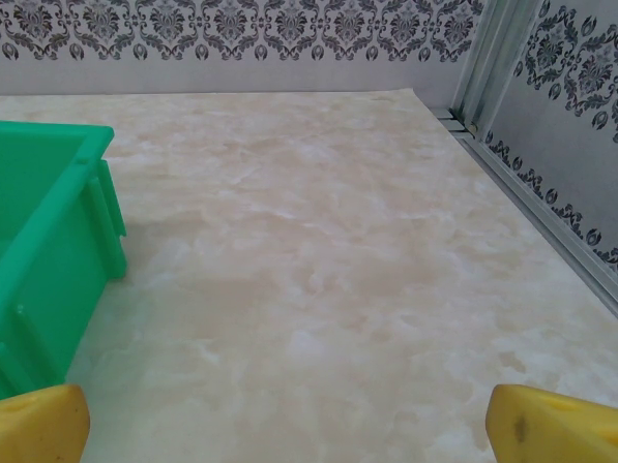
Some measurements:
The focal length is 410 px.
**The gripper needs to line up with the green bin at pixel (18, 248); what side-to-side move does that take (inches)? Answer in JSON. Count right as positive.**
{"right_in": -3.8}

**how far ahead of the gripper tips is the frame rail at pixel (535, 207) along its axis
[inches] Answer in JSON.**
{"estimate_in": 11.0}

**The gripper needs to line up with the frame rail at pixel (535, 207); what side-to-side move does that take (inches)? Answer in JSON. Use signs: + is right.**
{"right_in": 8.9}

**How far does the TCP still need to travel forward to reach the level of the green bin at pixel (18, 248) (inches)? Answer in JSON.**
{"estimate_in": 2.5}

